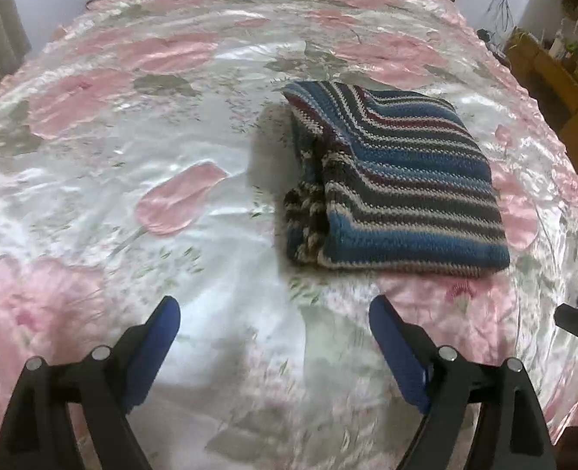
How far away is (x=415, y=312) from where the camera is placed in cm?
23.4

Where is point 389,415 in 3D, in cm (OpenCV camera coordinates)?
(9.1, 15.9, 18.4)

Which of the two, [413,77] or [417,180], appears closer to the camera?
[417,180]

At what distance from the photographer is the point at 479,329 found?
0.740 feet

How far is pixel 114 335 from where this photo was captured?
0.18 meters

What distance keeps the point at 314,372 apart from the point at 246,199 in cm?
17.3

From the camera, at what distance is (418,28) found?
621 millimetres

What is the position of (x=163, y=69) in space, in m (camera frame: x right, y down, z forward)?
(-0.209, -0.280, 0.348)

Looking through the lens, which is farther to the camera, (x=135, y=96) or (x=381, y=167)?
(x=135, y=96)

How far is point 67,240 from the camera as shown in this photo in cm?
19.9

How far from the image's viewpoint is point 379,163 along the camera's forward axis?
0.25m

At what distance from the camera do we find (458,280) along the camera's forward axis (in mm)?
253

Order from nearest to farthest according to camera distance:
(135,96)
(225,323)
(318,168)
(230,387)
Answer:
(230,387) < (225,323) < (318,168) < (135,96)

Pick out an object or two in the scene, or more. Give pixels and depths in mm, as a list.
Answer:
- floral satin bedspread [143,128]: 283 mm

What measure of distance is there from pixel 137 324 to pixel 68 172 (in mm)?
209

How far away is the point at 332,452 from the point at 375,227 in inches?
7.91

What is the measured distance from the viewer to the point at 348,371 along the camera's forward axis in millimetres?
201

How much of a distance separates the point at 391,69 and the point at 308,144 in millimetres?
409
